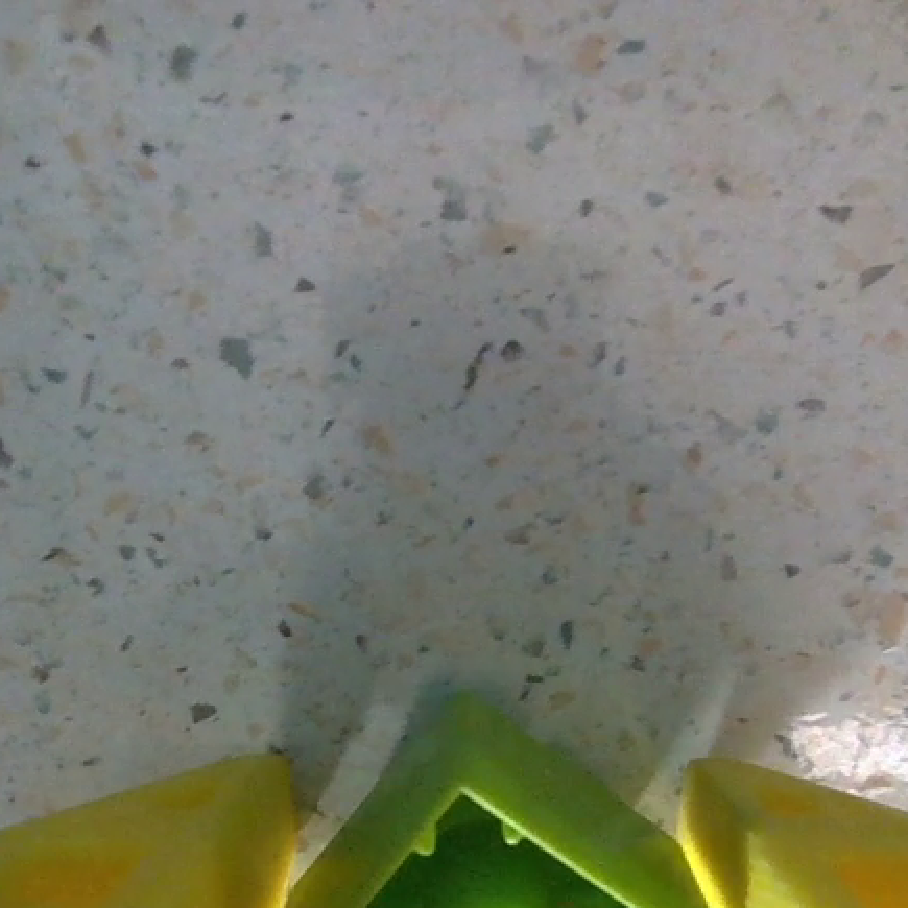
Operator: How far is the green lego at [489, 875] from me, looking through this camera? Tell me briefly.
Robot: The range from the camera to the green lego at [489, 875] is 7.6cm.
